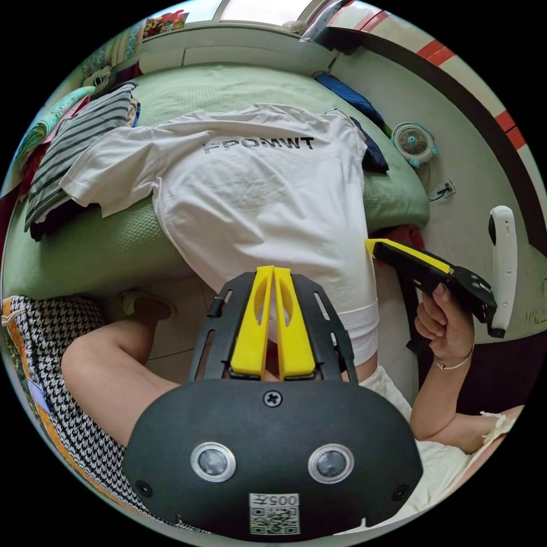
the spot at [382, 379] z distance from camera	10 inches
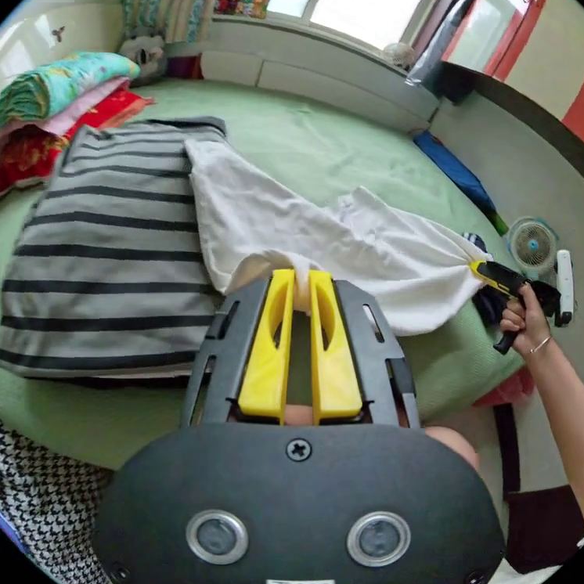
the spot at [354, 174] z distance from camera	22 inches
